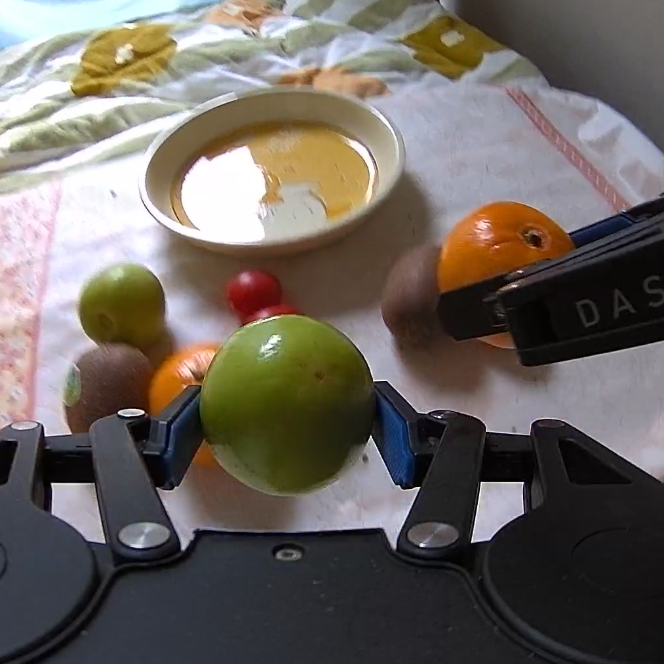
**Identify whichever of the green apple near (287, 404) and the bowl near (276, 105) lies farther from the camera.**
From the camera's viewpoint, the farther of the green apple near (287, 404) and the bowl near (276, 105) is the bowl.

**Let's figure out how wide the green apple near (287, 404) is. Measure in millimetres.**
For the green apple near (287, 404), the width is 46 millimetres.

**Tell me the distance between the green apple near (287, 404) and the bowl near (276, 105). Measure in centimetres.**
A straight line from the green apple near (287, 404) to the bowl near (276, 105) would be 36.3 centimetres long.

